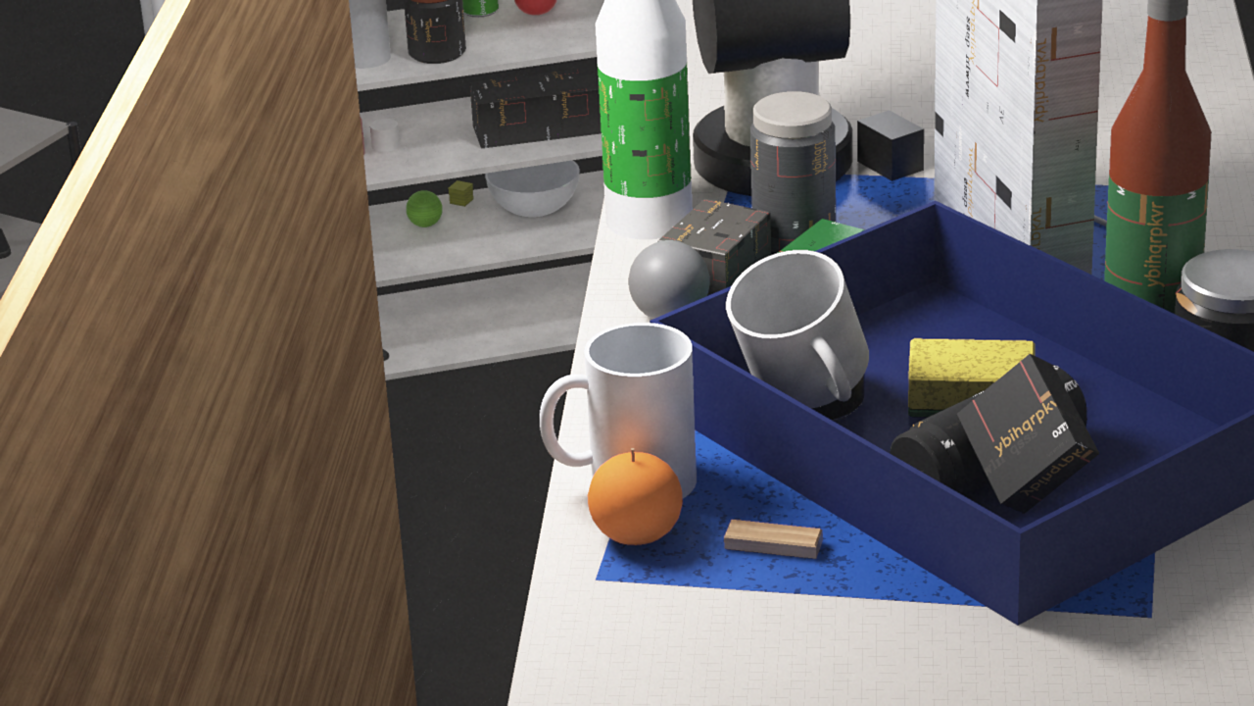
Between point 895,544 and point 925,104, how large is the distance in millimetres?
758

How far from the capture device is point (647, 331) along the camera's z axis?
215.9cm

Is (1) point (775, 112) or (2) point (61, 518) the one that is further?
(1) point (775, 112)

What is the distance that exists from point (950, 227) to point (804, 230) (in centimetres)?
13.8

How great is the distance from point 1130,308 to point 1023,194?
151 millimetres

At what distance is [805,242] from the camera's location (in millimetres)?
2421

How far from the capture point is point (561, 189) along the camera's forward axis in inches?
167.68

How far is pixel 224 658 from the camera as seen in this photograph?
2496mm

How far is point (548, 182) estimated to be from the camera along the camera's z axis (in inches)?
171.79

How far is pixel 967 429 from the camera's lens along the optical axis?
6.832ft

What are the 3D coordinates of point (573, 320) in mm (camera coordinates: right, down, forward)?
(-79, -49, 4344)

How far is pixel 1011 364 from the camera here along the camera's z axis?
2.232 m

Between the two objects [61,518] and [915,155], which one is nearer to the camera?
[61,518]

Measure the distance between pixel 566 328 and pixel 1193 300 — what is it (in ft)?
7.143

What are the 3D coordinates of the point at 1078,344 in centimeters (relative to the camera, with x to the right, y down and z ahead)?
(35.6, -0.7, 230.8)

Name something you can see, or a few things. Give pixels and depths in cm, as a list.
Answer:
- ball (667, 277): 234.9 cm
- block (891, 145): 258.2 cm

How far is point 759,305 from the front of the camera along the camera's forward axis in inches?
87.62
